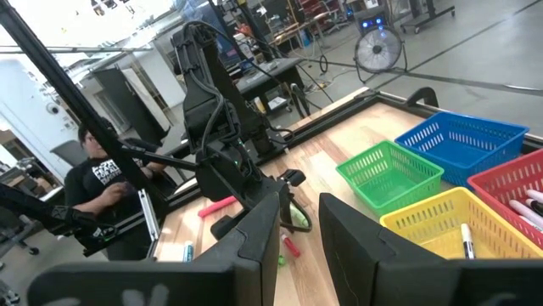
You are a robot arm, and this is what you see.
Prompt: Test item: indicate whether the small yellow slotted plastic bin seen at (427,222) is located left or right of the gripper.
Response: right

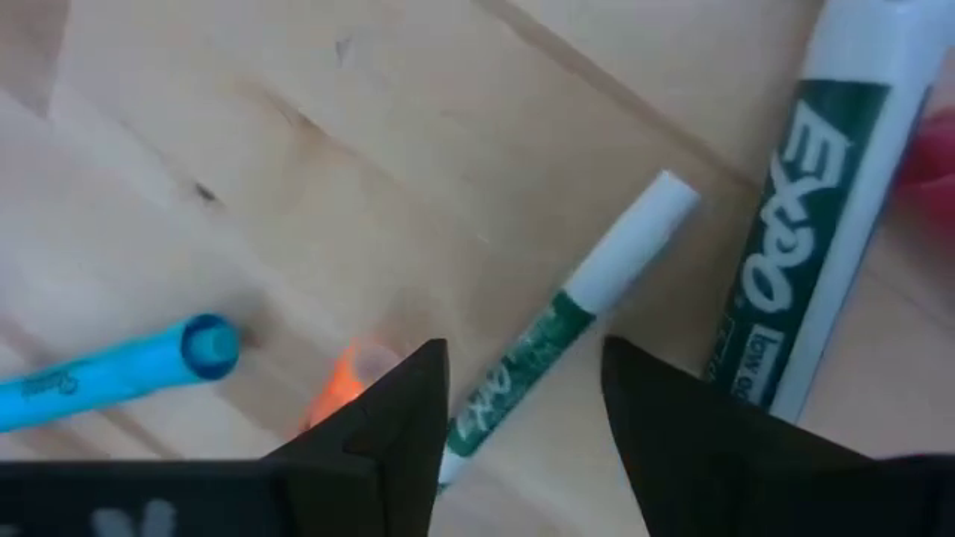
Prompt: Test item: indicate whether the green label seen at (816,157) is located left or right of the gripper.
Response: right

